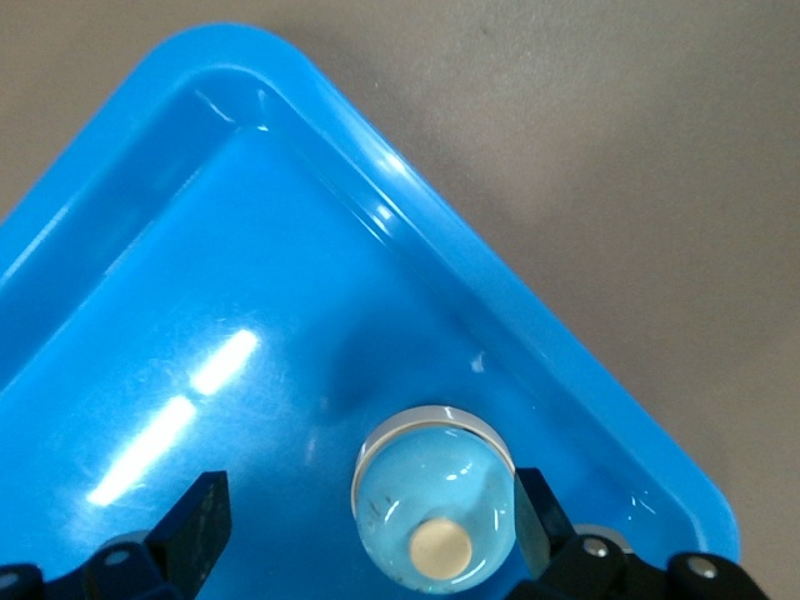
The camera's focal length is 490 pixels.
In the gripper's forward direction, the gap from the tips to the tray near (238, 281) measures 3cm.
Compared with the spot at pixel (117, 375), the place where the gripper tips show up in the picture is lower.
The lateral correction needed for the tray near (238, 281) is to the left.
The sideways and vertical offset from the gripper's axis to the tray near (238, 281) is 5cm left and 6cm up.
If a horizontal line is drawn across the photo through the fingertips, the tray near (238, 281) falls above it.
